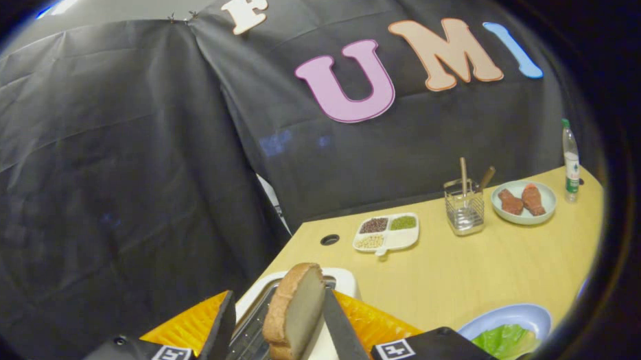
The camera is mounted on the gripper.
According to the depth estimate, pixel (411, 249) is 18 inches from the camera.
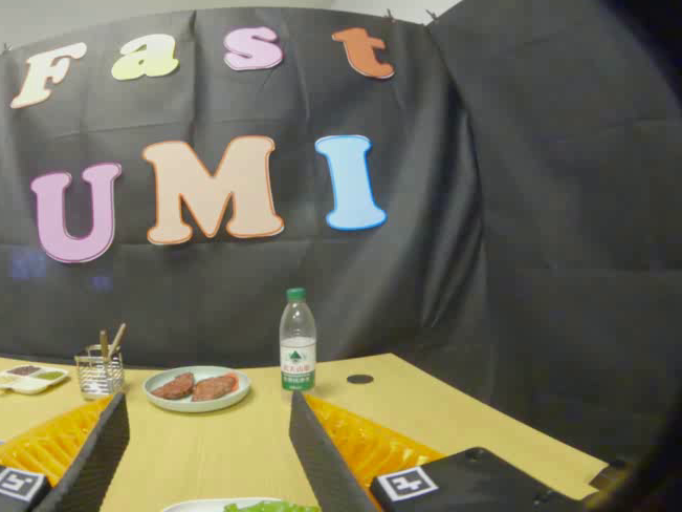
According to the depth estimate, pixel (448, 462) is 3 inches from the camera.
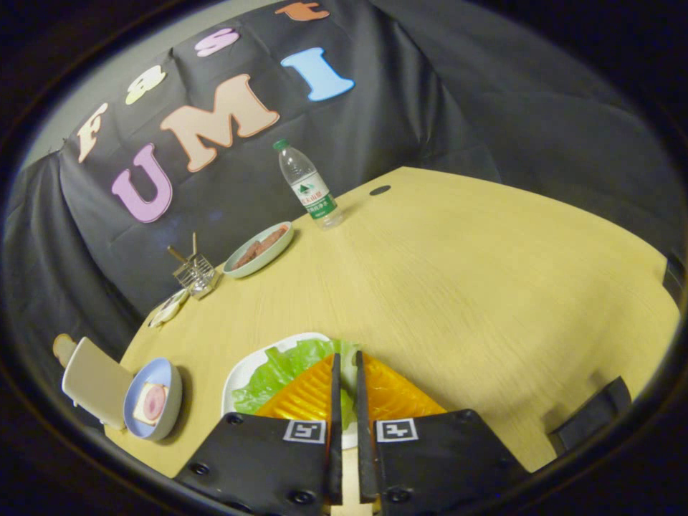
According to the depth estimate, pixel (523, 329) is 5 inches from the camera.
